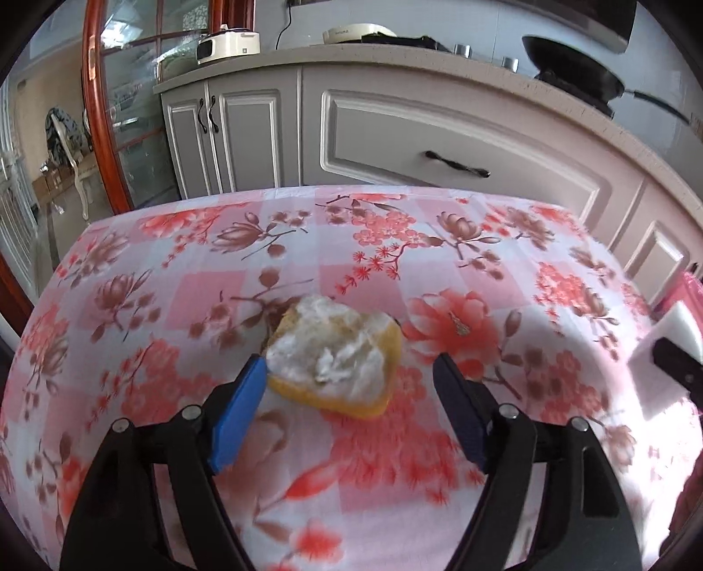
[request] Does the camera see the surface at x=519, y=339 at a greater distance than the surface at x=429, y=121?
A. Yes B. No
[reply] B
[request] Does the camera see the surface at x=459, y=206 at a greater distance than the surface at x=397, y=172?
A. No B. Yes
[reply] A
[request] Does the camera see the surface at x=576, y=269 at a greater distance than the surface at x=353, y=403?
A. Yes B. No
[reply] A
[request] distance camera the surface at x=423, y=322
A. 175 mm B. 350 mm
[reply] A
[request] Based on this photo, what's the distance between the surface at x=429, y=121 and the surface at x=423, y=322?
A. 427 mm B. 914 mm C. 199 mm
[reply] A
